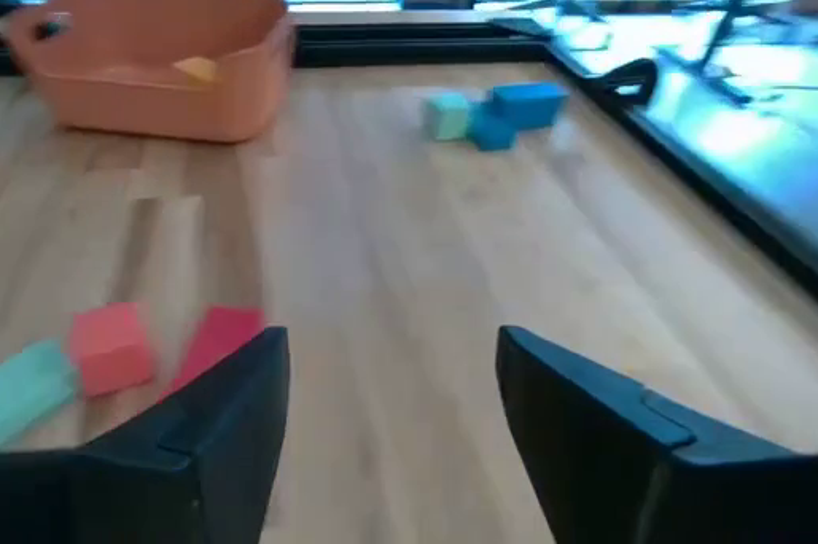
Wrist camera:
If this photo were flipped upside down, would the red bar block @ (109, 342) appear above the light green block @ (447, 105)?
yes

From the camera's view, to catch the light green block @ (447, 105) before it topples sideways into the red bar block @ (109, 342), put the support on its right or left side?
left

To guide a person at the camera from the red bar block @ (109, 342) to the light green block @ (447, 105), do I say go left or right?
right

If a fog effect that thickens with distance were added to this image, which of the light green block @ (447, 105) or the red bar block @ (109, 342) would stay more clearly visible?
the red bar block

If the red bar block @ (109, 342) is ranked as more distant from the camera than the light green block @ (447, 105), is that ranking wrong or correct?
wrong

